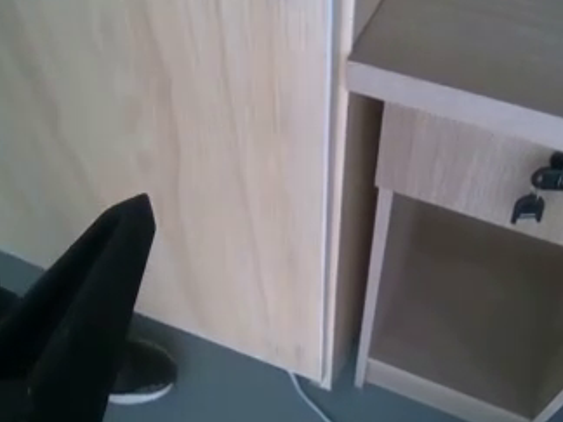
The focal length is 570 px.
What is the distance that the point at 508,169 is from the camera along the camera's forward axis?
1.493 feet

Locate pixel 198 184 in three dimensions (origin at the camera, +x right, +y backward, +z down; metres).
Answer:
(-0.086, -0.621, -0.026)

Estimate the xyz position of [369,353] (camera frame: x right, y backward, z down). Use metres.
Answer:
(0.138, -0.880, 0.223)

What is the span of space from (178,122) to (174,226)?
0.192 meters

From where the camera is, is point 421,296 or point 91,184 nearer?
point 91,184

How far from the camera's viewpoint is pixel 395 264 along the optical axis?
0.809 meters

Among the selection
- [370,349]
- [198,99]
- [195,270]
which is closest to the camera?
[198,99]

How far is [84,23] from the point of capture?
0.504 m

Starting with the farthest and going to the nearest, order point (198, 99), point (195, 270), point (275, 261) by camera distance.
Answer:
1. point (195, 270)
2. point (275, 261)
3. point (198, 99)

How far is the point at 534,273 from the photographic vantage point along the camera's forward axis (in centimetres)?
98.0

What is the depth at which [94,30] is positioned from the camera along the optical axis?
0.504 m

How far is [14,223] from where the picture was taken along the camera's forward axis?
918mm

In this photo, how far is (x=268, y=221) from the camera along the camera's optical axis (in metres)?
0.623

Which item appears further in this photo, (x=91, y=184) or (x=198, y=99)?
(x=91, y=184)

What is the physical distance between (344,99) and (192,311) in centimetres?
53.8

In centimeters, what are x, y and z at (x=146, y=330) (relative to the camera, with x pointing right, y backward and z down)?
(-25.2, -110.1, 22.9)

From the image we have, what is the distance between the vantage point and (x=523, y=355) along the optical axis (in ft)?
2.936

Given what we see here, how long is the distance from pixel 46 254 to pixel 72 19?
1.857ft

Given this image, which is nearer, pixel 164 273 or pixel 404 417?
pixel 164 273

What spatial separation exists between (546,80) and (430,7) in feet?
0.380

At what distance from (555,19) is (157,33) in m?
0.319

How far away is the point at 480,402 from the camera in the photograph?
86.0 centimetres

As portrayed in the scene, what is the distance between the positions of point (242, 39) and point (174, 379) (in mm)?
736
